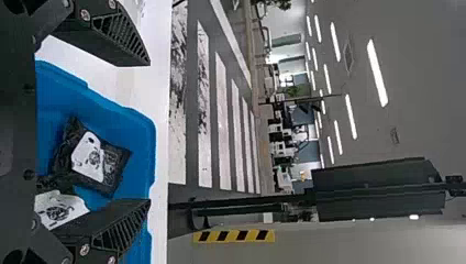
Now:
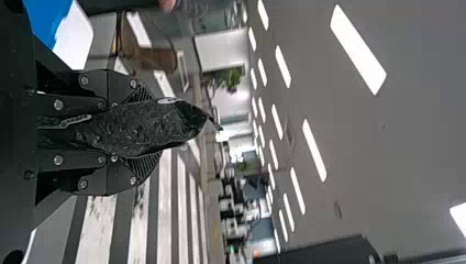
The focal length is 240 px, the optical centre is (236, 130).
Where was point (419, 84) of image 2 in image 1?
out of view
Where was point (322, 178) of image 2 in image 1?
[382, 103]
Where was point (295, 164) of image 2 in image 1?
[350, 90]
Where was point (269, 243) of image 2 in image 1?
[315, 164]
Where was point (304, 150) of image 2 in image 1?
[365, 73]
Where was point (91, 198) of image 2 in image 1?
[168, 114]
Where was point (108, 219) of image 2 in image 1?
[181, 133]
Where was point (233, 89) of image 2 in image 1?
[286, 6]
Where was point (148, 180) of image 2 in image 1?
[208, 103]
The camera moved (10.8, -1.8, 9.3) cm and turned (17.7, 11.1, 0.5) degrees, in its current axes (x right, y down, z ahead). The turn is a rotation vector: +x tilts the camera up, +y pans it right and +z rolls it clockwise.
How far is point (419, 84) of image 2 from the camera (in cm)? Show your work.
Same point in image 1: out of view, so can't triangulate
Depth by eye ≈ 190.2 cm
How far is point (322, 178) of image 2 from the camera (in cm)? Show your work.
Same point in image 1: (382, 103)
Lens distortion: small
With the camera's turn undone = (382, 103) rotated by (-17.7, -11.1, -0.5) degrees = (326, 176)
Disparity in x = 326 − 322 = 4 px, too small to triangulate
Depth by eye ≈ 449.8 cm
